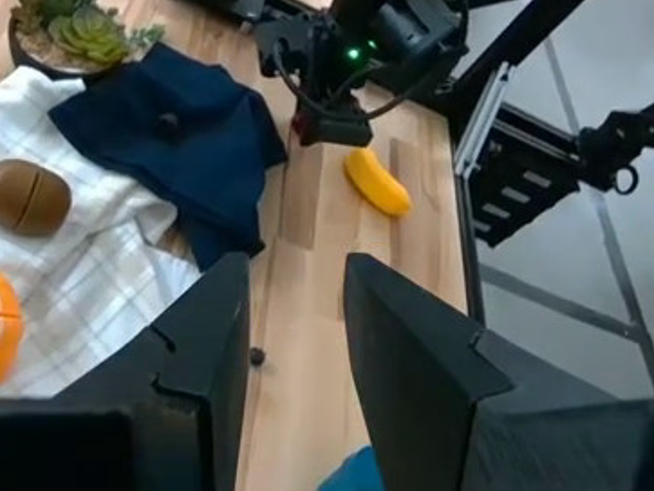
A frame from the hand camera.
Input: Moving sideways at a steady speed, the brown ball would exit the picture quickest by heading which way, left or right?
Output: left
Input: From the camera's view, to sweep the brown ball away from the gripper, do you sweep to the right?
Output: no
